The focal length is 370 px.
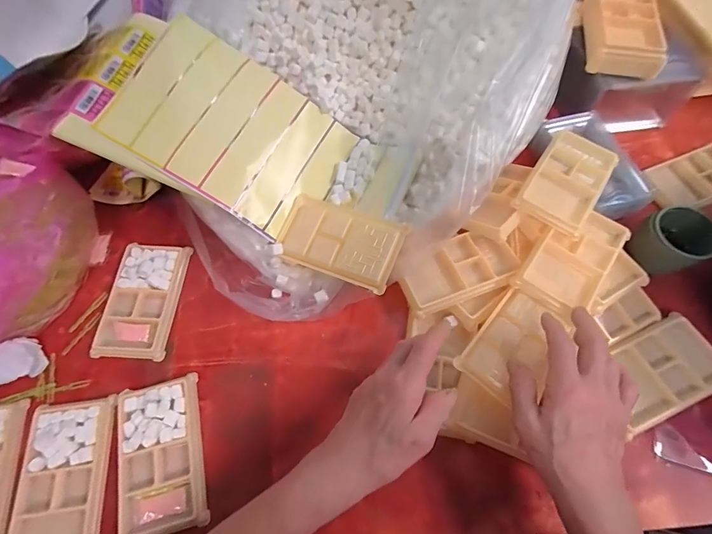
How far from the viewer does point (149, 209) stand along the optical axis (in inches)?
19.60

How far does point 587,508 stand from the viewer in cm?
26.4

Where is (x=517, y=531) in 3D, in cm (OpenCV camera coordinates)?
(14.6, 23.9, 33.6)

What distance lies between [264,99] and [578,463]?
1.519 ft

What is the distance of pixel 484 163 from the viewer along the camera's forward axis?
386 mm

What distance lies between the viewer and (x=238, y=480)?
1.169ft

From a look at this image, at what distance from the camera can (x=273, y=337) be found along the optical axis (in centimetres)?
41.3

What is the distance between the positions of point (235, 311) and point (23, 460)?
23.6 centimetres

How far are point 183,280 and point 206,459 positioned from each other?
7.96 inches

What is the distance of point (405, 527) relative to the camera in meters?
0.336

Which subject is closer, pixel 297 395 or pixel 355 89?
pixel 297 395

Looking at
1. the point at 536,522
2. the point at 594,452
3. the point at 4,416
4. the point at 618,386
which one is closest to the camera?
the point at 594,452

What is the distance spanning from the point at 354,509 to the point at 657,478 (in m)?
0.288

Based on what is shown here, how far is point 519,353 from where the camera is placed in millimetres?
373

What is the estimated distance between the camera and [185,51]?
0.414 meters

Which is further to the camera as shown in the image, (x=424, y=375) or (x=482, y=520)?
(x=482, y=520)

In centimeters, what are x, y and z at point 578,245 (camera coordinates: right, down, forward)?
(24.3, -2.3, 40.5)

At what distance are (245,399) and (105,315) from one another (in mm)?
192

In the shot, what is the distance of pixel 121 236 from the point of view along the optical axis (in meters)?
0.484

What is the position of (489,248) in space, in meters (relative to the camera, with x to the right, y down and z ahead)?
(0.158, -0.022, 0.438)

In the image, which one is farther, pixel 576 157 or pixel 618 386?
pixel 576 157

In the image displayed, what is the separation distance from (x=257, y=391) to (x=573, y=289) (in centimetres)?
34.9

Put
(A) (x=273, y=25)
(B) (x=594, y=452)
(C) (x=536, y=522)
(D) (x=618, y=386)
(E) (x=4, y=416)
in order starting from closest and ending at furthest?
(B) (x=594, y=452) → (D) (x=618, y=386) → (C) (x=536, y=522) → (E) (x=4, y=416) → (A) (x=273, y=25)
